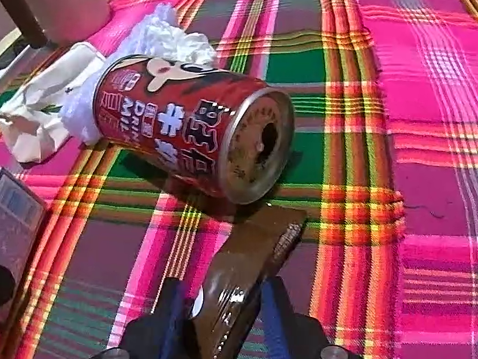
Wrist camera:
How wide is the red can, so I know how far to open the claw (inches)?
1.7 inches
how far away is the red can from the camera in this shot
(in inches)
4.7 inches
